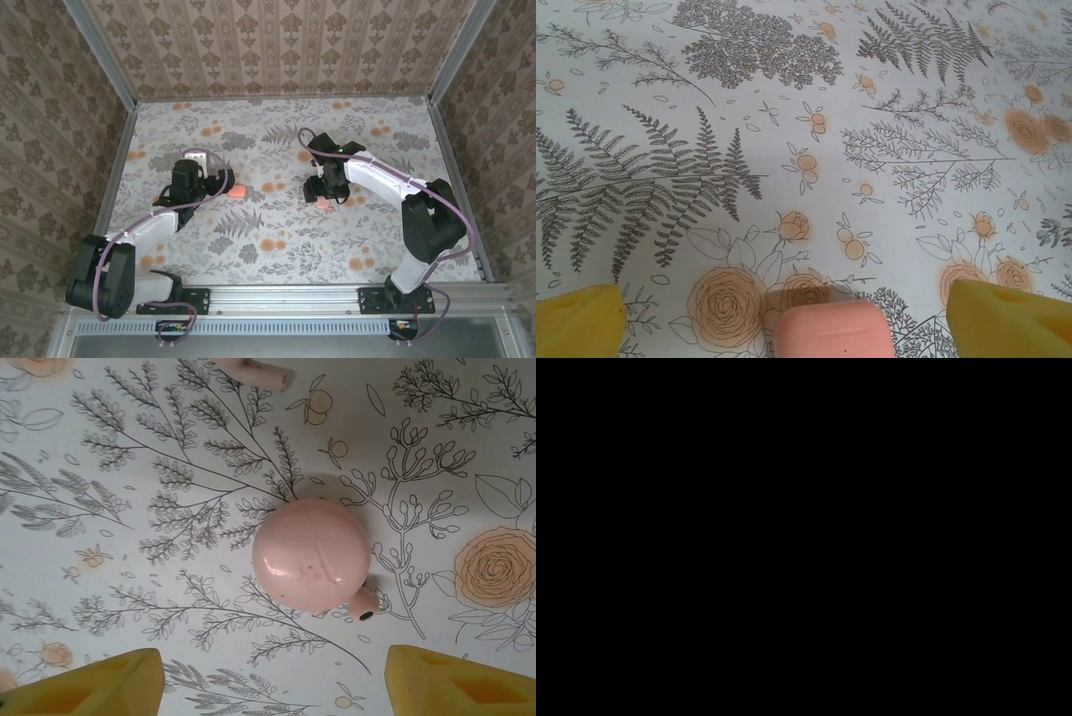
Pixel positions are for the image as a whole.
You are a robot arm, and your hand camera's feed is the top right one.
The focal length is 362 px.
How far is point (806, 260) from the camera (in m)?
0.203
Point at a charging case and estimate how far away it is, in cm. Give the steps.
Pixel: (832, 344)
Endpoints: (773, 344), (892, 344)
Apparent span = 892 - 773 = 119 px
Physical span ≈ 5.9 cm
Depth = focal length · physical span / apparent span = 362 · 5.9 / 119 = 17.9 cm
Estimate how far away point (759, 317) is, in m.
0.182
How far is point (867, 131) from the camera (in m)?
0.260
